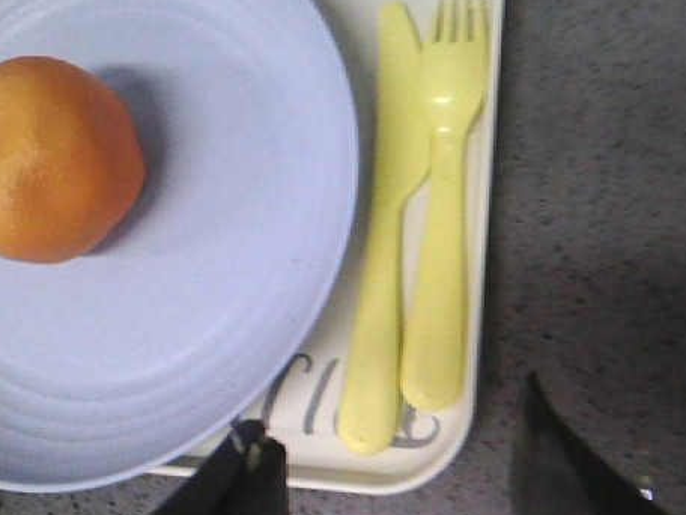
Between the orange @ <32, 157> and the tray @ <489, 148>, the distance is 16 centimetres.
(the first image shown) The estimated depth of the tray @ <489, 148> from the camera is 27 centimetres.
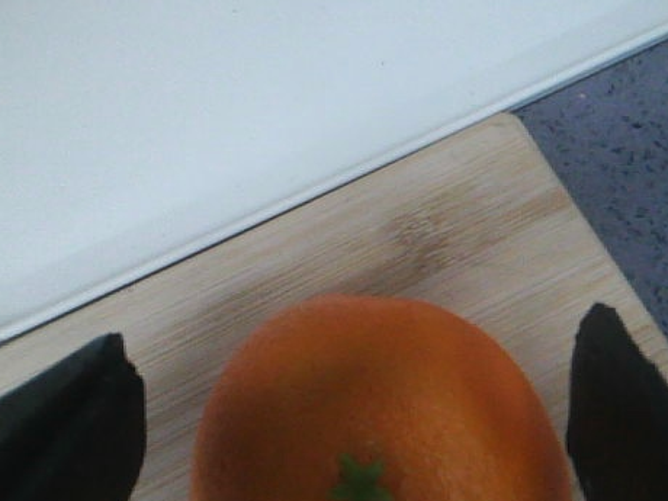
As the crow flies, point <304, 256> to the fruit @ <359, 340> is 7 centimetres.
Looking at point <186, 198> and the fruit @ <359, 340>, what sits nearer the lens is the fruit @ <359, 340>.
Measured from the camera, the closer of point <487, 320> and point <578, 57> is point <487, 320>.
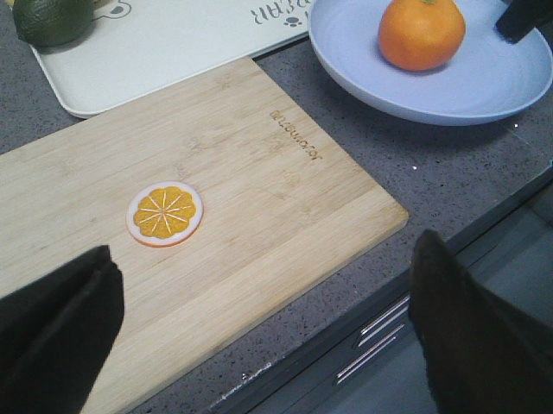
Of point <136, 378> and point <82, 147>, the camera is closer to point <136, 378>.
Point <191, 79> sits 42 centimetres from the camera.
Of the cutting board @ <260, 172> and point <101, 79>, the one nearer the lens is the cutting board @ <260, 172>.
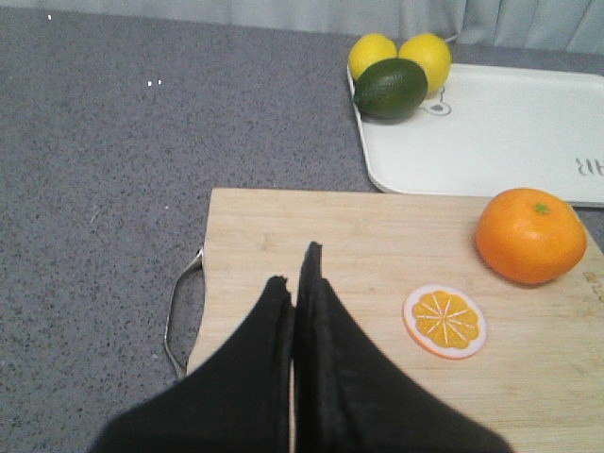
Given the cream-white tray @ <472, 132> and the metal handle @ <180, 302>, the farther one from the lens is the cream-white tray.
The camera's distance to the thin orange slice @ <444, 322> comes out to 32 centimetres.
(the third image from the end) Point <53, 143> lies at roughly 22 centimetres from the camera.
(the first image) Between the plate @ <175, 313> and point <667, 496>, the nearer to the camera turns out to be point <667, 496>.
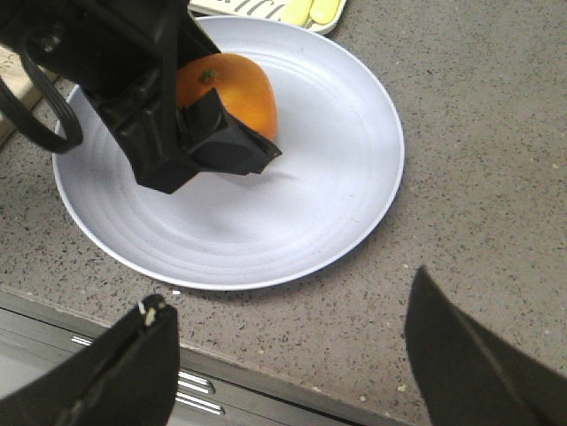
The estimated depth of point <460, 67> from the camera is 38 centimetres.
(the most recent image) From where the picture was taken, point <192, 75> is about 27 centimetres away.
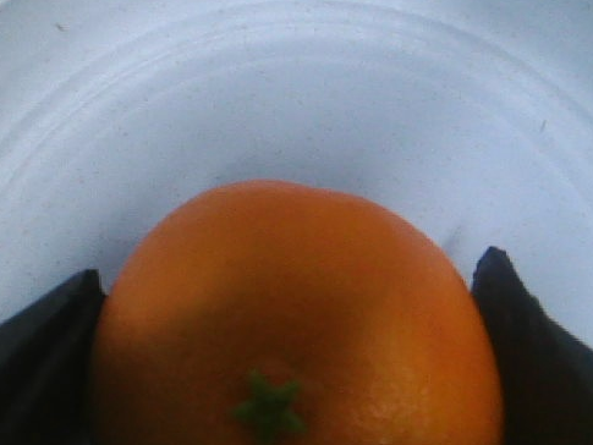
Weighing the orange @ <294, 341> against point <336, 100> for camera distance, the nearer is the orange @ <294, 341>.
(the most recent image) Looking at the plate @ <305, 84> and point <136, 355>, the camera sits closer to point <136, 355>.
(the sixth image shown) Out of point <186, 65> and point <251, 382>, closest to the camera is point <251, 382>.
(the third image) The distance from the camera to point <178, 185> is 34 centimetres.
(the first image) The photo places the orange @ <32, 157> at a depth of 25 centimetres.
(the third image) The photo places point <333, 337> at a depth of 33 centimetres.
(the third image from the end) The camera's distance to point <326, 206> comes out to 40 centimetres.
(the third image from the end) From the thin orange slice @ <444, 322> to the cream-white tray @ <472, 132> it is 28 centimetres.
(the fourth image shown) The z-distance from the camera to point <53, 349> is 30 centimetres.
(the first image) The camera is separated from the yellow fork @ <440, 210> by 27 centimetres.
